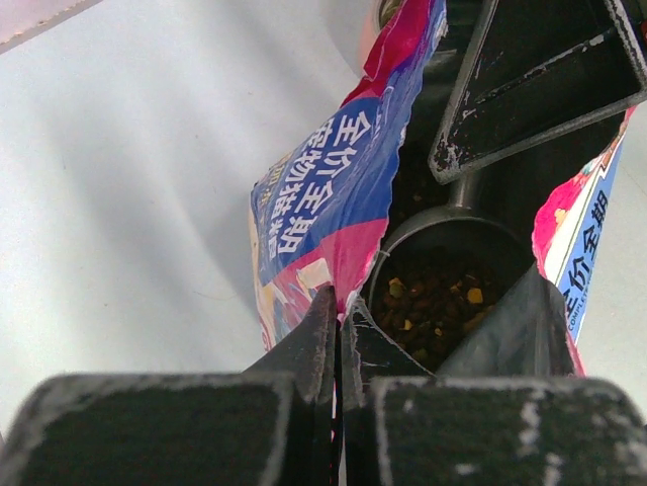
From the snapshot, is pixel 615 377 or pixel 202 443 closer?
pixel 202 443

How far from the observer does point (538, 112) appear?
0.156 m

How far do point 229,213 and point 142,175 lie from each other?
0.109 meters

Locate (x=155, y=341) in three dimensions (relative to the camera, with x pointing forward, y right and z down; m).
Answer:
(0.443, -0.168, 0.099)

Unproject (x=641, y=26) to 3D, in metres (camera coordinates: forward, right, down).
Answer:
(0.133, 0.102, -0.069)

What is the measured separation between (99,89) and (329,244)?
0.488 m

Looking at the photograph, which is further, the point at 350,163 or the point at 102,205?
the point at 102,205

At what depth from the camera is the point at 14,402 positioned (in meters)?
0.445

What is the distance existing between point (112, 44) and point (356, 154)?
492 millimetres

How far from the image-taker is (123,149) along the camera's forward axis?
0.492 m

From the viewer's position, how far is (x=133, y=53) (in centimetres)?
51.8

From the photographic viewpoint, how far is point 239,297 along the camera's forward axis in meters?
0.444

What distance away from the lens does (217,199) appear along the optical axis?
0.468 m

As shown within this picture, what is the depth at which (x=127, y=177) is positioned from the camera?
485mm

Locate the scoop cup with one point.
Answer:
(441, 221)

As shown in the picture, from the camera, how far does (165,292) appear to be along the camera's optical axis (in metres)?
0.453

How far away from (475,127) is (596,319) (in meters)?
0.332

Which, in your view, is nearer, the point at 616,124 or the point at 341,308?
the point at 341,308
